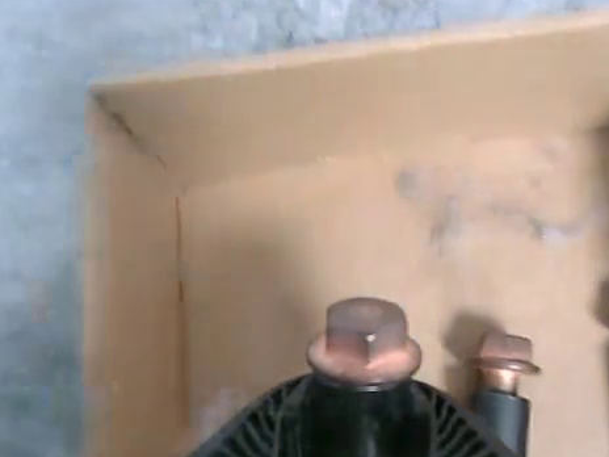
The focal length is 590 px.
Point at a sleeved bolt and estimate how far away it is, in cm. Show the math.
Location: (361, 353)
Endpoints: (364, 298), (364, 384)
Span in the image = 384 − 298 = 86 px
Real span ≈ 1.7 cm
Depth = focal length × real span ÷ span in the image = 590 × 1.7 ÷ 86 = 11.7 cm
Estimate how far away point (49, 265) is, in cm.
19.5
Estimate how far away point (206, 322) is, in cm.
18.7
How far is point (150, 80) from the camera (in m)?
0.154
